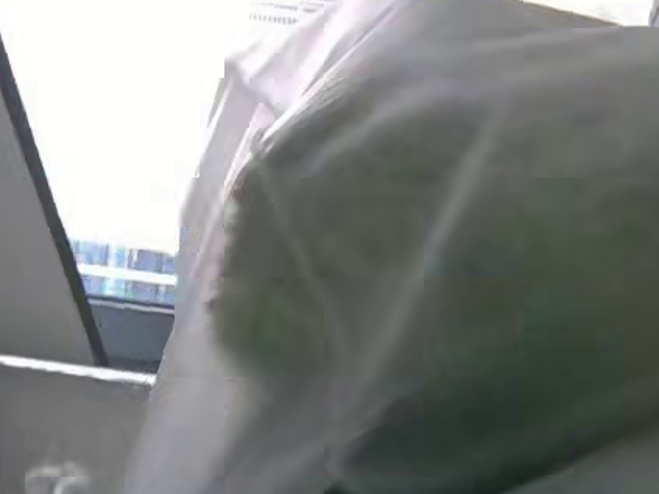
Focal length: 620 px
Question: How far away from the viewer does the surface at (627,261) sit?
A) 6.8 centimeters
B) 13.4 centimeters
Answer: A) 6.8 centimeters

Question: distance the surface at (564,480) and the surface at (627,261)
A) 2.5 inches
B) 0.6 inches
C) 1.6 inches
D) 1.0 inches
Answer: D) 1.0 inches

